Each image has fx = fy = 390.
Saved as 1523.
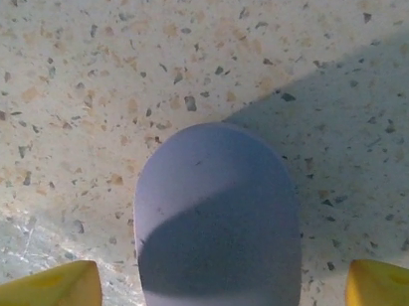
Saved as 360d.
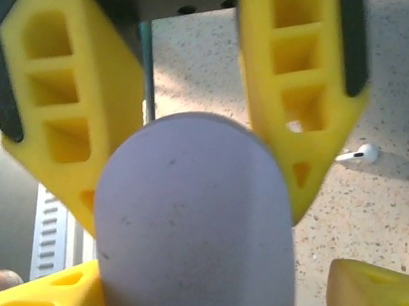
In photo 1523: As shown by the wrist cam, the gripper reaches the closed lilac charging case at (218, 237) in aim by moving up.
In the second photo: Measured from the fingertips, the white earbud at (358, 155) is twenty-four centimetres away.
